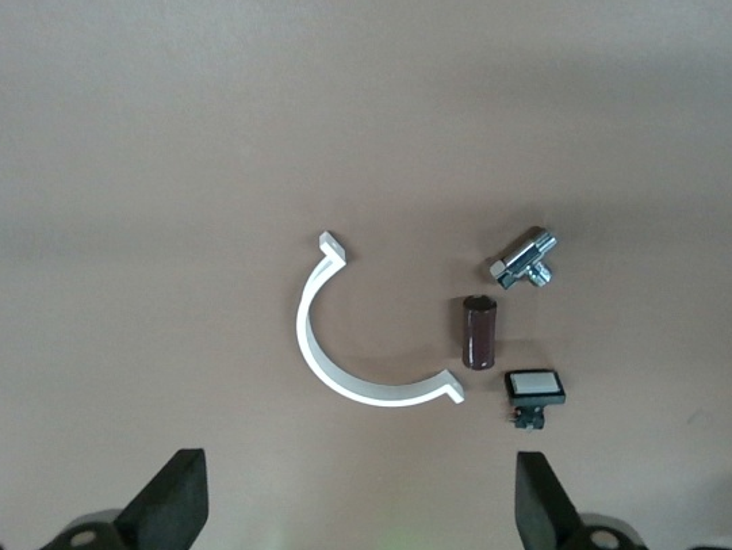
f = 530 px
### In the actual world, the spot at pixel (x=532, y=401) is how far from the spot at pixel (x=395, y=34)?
32.9 cm

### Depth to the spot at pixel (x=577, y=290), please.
45.5 cm

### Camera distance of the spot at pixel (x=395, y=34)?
37.7 cm

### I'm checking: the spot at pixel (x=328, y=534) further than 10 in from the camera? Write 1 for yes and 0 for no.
1

